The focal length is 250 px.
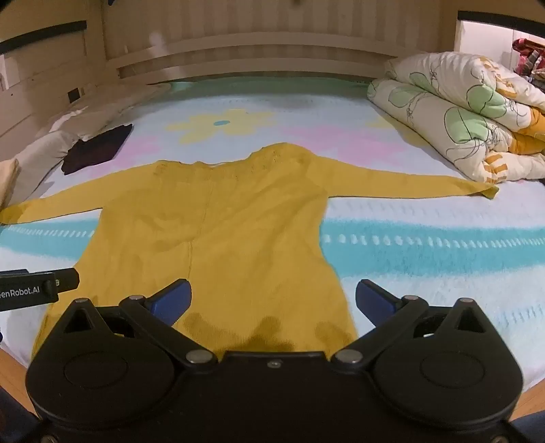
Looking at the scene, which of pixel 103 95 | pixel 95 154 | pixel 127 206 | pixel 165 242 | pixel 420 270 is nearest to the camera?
pixel 420 270

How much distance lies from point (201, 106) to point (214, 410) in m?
0.958

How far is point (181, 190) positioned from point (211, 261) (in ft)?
0.613

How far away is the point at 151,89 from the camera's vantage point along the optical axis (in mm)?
1031

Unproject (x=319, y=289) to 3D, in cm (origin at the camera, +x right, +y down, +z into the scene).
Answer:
(4.8, 6.9, 27.5)

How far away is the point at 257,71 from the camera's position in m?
1.076

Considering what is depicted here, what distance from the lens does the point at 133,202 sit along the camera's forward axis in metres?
0.409

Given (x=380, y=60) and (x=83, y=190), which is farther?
(x=380, y=60)

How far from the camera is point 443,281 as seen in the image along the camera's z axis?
0.272 m

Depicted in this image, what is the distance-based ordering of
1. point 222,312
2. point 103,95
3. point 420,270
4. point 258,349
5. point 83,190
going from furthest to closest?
1. point 103,95
2. point 83,190
3. point 420,270
4. point 222,312
5. point 258,349

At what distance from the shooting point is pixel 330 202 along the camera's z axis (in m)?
0.399

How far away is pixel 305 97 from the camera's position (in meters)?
0.865

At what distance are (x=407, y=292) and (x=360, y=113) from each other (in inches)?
25.94

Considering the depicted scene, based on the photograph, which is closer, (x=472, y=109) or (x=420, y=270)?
(x=420, y=270)

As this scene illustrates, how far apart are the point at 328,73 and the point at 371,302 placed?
4.131 ft

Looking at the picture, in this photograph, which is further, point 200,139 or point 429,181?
point 200,139

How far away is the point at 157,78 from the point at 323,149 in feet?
3.599

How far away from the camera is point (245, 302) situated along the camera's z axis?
0.266 metres

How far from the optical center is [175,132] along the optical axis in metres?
0.668

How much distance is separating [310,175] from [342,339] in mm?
298

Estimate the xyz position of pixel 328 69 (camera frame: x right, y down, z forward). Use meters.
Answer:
(0.252, -0.771, 1.049)

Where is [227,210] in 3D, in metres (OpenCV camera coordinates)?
(-0.076, -0.027, 0.386)

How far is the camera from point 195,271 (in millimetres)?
298
